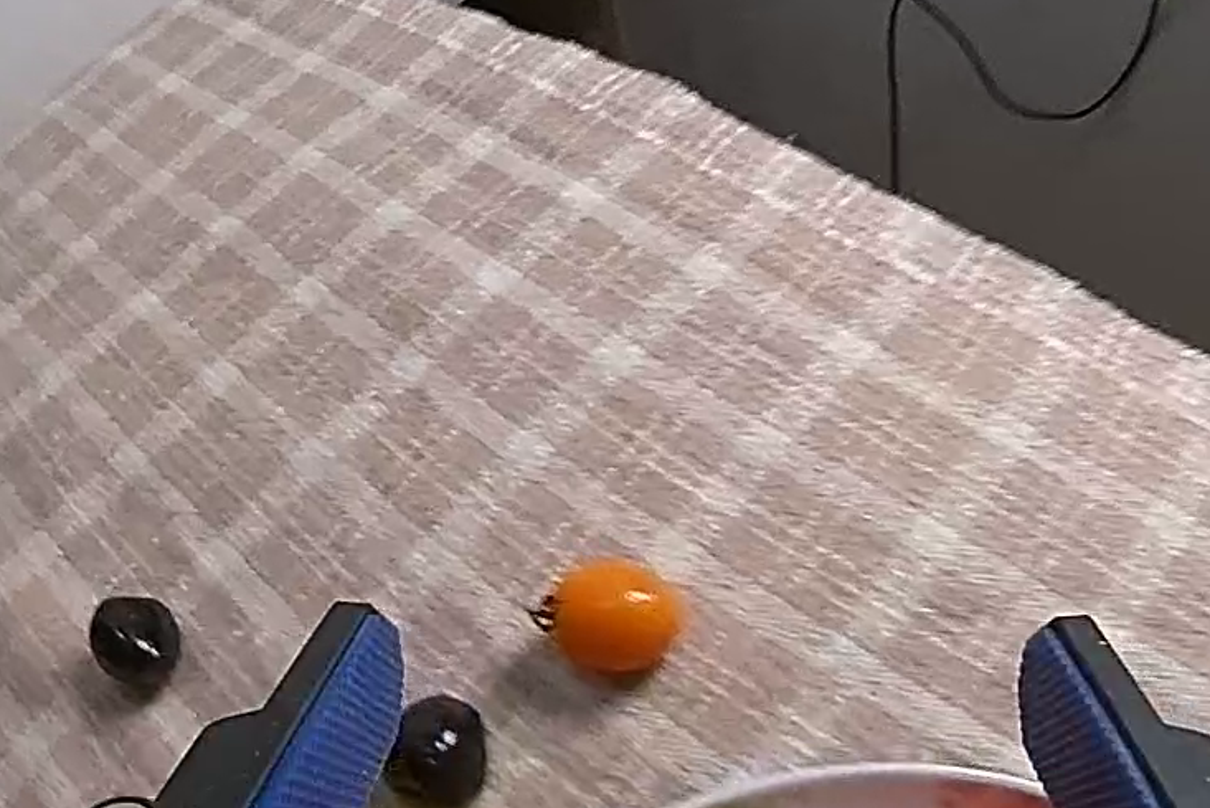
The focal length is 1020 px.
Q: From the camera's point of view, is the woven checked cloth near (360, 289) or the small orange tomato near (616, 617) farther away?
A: the woven checked cloth
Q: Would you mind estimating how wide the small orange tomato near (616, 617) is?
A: 2.9 cm
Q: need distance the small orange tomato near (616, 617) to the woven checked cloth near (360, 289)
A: 14.2 cm
